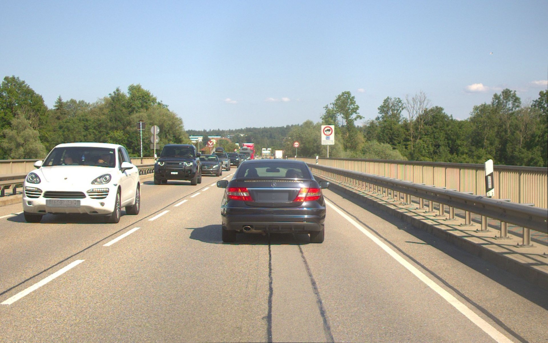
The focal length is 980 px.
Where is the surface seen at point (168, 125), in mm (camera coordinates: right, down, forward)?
(-7114, -2860, 66871)

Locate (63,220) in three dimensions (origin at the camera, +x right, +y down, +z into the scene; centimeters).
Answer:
(-432, 107, 2019)

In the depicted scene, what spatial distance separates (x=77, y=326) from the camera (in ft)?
26.9

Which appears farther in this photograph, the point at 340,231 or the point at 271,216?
the point at 340,231

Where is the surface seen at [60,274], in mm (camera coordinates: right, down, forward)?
(-2528, 1260, 11706)

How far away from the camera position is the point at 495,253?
13445mm

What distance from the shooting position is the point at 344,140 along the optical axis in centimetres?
7699

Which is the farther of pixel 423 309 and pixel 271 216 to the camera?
pixel 271 216

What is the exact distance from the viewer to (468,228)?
16764mm

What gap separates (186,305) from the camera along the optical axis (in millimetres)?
9399

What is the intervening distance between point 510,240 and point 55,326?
27.4 feet

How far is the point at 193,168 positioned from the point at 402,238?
2905 centimetres

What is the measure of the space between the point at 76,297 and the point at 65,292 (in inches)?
13.3

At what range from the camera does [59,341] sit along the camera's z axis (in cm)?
763

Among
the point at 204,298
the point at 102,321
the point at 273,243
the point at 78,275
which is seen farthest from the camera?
the point at 273,243

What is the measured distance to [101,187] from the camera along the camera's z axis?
786 inches

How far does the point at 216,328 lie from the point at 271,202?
6739mm

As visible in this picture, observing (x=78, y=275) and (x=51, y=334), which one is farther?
(x=78, y=275)

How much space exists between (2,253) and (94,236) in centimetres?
292

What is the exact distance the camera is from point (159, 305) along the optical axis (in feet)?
30.9

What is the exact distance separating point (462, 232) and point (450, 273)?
4203 millimetres

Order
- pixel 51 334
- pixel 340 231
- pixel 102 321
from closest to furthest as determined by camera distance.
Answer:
pixel 51 334 < pixel 102 321 < pixel 340 231

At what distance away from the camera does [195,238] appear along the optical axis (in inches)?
645
